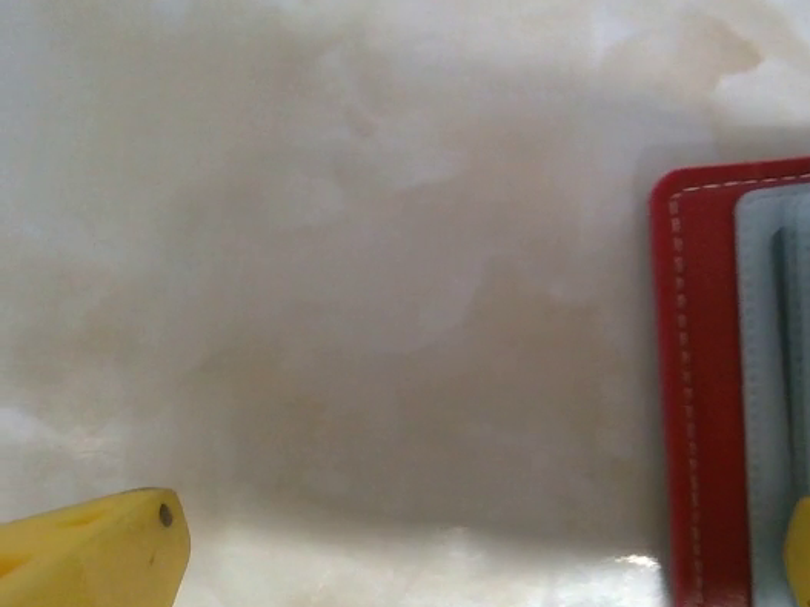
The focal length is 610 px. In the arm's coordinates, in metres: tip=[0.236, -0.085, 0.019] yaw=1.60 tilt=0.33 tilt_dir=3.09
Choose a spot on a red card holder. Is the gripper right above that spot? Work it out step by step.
Red card holder: pixel (692, 205)
Where the gripper would land: (485, 495)
Offset right in the picture ≈ 0.030 m
Offset up in the picture ≈ 0.049 m
Picture right, in the arm's axes = (cos(yaw), sin(yaw)) = (cos(1.60), sin(1.60)) = (-0.029, 1.000)
Picture up, in the arm's axes = (-sin(yaw), cos(yaw)) = (-1.000, -0.029)
Move = offset right × picture right + offset up × picture up = 0.030 × (-0.029, 1.000) + 0.049 × (-1.000, -0.029) = (-0.050, 0.029) m
Target = tip + move = (0.236, -0.085) + (-0.050, 0.029) = (0.186, -0.056) m
Distance to move = √((-0.050)² + 0.029²) = 0.058 m
Lined up (within 0.02 m)? 0.058 ≥ 0.02, so no
